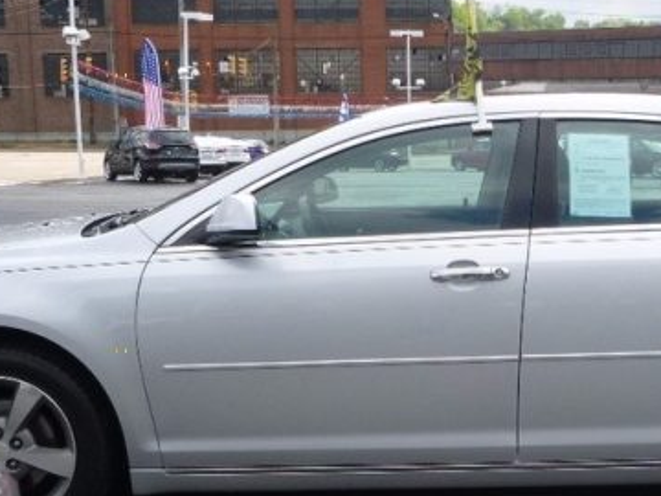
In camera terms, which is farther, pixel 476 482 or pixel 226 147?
pixel 226 147

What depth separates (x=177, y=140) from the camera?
31.6 m

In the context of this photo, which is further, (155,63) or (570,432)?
(155,63)

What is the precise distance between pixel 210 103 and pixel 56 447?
231 feet

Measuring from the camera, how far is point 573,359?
367 centimetres

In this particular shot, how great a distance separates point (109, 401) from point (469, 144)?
162 cm

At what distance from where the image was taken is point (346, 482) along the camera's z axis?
3.90m

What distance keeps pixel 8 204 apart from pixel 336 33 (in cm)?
5326

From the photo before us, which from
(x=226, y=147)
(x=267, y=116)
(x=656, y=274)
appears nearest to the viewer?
(x=656, y=274)

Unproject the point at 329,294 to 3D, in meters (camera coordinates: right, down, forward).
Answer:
(0.00, 0.16, 3.76)

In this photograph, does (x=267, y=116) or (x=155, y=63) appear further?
(x=267, y=116)

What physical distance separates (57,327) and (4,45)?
7407 cm

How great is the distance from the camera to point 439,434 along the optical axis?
3798mm

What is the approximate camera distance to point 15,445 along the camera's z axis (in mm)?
4003

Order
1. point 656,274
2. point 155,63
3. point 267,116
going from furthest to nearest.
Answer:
point 267,116
point 155,63
point 656,274

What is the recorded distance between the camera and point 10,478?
158 inches

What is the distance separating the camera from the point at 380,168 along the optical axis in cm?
397

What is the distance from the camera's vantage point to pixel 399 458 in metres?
3.83

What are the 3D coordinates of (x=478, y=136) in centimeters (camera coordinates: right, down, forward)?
(56, -42, 399)

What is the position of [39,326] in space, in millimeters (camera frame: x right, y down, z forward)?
(-1006, 274, 3899)

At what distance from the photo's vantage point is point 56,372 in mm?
3920

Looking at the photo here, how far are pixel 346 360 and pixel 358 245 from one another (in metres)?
0.42

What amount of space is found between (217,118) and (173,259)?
70.3 meters
